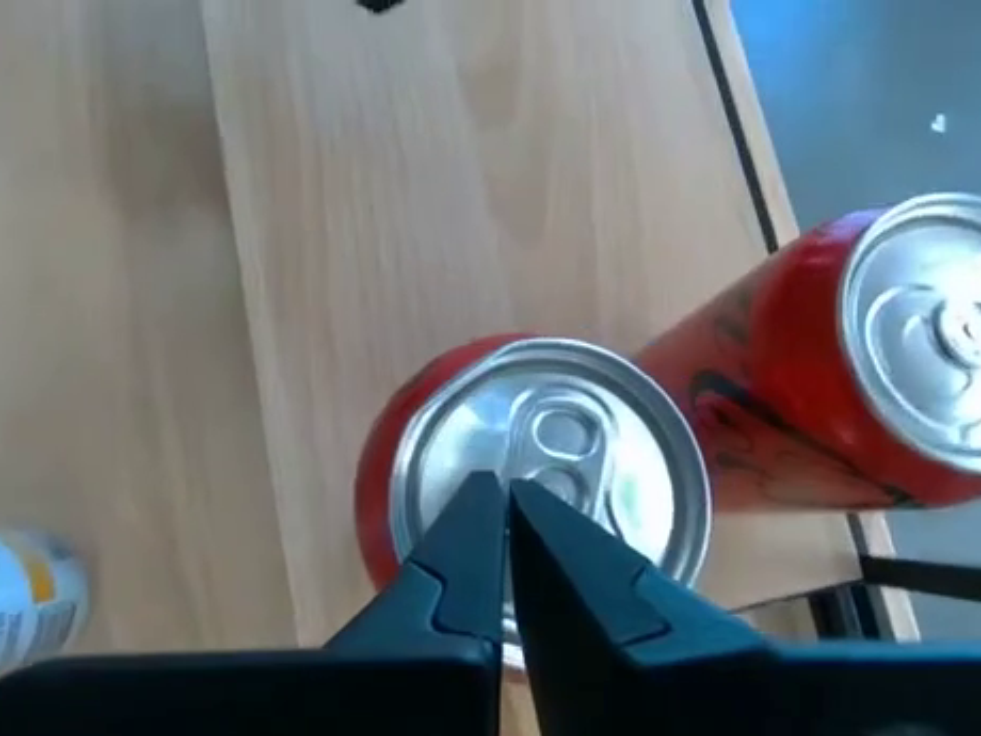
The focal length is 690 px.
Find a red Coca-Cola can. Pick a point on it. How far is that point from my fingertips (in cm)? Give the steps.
Where the fingertips would meet: pixel (520, 504), depth ≈ 10.9 cm
Red Coca-Cola can: pixel (883, 376), depth ≈ 12.3 cm
Ahead = object depth − fingertip depth = 12.3 − 10.9 = 1.4 cm
Right of the fingertips ≈ 6.7 cm
Down from the fingertips ≈ -2.0 cm
Total distance = √(ahead² + right² + down²) = √(1.4² + 6.7² + (-2.0)²) = 7.1 cm
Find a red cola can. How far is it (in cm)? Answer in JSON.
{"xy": [538, 408], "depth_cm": 11.1}
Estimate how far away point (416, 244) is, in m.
0.249
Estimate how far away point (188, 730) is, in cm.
3.5
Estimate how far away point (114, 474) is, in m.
0.267
